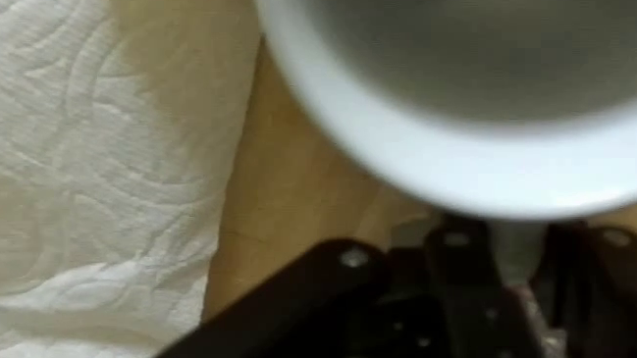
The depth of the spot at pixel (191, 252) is 21 cm.
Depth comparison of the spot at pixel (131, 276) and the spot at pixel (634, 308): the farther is the spot at pixel (131, 276).
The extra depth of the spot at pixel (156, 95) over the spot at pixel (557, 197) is 6 cm.
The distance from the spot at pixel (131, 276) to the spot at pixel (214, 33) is 7 cm.
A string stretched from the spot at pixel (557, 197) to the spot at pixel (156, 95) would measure 10 cm.
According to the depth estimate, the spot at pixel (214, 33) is 18 cm from the camera.
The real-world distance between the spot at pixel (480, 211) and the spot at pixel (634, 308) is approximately 3 cm.
